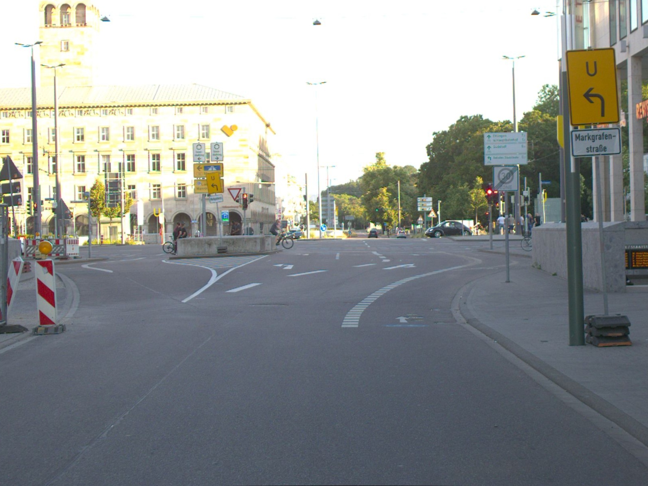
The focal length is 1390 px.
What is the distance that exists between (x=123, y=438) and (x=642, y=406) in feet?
13.5

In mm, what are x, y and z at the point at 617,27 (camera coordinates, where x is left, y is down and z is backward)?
(-15446, -11290, -73007)

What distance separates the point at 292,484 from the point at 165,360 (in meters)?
7.71

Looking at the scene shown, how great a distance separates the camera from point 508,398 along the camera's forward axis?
1205 centimetres

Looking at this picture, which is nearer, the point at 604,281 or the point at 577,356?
the point at 577,356

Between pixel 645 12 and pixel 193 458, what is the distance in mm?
60448

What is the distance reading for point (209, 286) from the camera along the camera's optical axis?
107 ft

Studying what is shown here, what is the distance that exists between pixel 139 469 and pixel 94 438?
153 cm

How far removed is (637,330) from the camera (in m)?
18.5

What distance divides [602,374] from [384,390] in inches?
91.7

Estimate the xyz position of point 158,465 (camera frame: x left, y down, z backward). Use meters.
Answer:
(1.03, 1.38, -8.70)

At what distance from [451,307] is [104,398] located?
48.3 feet

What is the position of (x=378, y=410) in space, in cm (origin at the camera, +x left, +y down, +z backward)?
(-45, 137, -1140)

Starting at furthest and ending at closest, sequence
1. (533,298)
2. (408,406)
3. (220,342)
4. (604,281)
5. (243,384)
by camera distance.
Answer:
1. (604,281)
2. (533,298)
3. (220,342)
4. (243,384)
5. (408,406)

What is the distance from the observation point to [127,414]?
11.1 meters

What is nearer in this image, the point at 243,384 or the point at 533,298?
the point at 243,384

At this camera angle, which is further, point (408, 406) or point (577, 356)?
point (577, 356)

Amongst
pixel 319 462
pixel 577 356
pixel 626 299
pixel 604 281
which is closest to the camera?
pixel 319 462

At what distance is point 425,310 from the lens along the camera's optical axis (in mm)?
25007

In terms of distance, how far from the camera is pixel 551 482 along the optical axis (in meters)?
8.08

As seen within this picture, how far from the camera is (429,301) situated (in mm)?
28023

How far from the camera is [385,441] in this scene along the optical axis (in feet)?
31.5

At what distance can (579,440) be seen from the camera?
9.60 m
